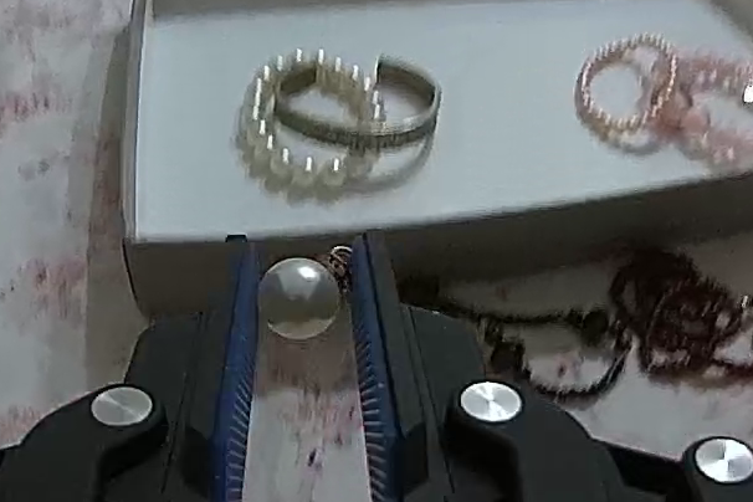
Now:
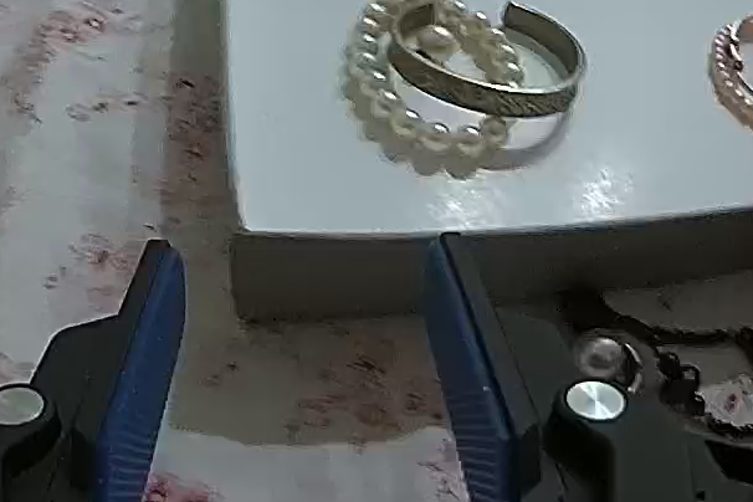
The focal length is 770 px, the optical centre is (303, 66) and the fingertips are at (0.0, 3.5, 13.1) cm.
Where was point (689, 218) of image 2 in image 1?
[518, 213]
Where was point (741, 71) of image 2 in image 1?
[599, 94]
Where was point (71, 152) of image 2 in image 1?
[20, 200]
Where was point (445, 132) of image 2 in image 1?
[313, 168]
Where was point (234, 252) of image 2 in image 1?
[121, 257]
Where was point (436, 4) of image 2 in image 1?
[318, 67]
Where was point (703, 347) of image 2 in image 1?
[534, 327]
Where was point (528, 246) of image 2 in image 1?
[368, 245]
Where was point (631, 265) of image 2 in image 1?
[468, 260]
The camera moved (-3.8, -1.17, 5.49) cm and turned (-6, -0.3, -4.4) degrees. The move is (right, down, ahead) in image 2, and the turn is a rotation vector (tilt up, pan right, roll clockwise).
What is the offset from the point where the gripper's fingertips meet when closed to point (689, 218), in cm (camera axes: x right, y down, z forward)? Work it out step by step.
Match in image 1: (518, 213)
Lens distortion: too large to triangulate
Estimated depth ≈ 16.5 cm
Right of the camera ≈ 9.2 cm
Down from the camera ≈ 3.6 cm
Offset = (right, down, depth) - fingertips = (9.2, 3.6, 16.5) - (0.0, 3.5, 13.1) = (9.2, 0.1, 3.4) cm
Between the fingers? no
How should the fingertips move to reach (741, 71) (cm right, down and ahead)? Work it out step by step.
Match in image 1: (599, 94)
Lens distortion: too large to triangulate
Estimated depth ≈ 25.9 cm
Right of the camera ≈ 16.7 cm
Down from the camera ≈ 0.2 cm
Offset = (right, down, depth) - fingertips = (16.7, 0.2, 25.9) - (0.0, 3.5, 13.1) = (16.7, -3.3, 12.8) cm
Between the fingers? no
